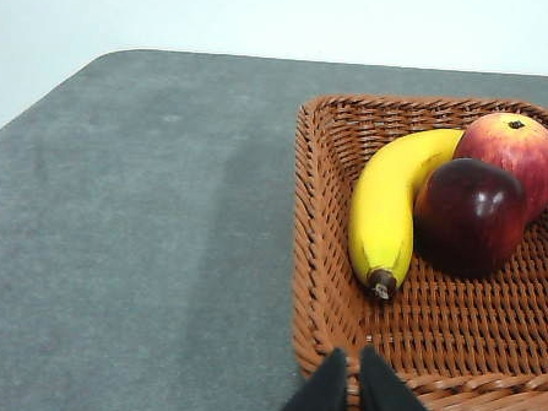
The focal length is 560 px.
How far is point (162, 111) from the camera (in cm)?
54.0
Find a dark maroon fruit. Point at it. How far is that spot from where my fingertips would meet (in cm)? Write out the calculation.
Where the fingertips would meet: at (358, 363), depth ≈ 12.3 cm
Dark maroon fruit: at (468, 215), depth ≈ 30.0 cm
Ahead = object depth - fingertip depth = 30.0 - 12.3 = 17.7 cm
Right of the fingertips ≈ 6.1 cm
Down from the fingertips ≈ -3.8 cm
Total distance = sqrt(ahead^2 + right^2 + down^2) = sqrt(17.7^2 + 6.1^2 + (-3.8)^2) = 19.1 cm
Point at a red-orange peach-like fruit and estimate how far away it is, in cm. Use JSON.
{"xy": [514, 152], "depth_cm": 33.6}
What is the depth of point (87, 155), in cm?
45.1
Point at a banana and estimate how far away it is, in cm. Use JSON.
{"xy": [386, 207], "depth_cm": 31.1}
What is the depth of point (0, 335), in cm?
27.9
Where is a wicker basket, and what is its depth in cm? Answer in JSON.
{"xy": [490, 403], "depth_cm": 18.9}
